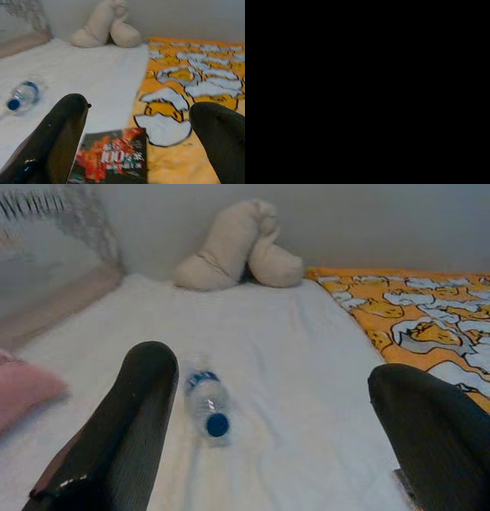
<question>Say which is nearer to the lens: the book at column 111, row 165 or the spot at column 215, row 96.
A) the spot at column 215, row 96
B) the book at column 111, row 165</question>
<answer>B)</answer>
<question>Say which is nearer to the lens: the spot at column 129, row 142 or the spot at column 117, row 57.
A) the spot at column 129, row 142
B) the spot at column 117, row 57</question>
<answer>A)</answer>
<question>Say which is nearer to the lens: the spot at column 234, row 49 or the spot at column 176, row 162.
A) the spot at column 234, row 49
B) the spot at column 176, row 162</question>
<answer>B)</answer>
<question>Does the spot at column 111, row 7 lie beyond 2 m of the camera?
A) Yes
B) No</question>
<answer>B)</answer>
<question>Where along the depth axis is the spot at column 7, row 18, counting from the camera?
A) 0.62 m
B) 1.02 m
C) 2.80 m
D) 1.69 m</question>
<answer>B)</answer>
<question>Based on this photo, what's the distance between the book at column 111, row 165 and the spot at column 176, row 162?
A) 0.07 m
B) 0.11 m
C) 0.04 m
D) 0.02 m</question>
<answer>B)</answer>
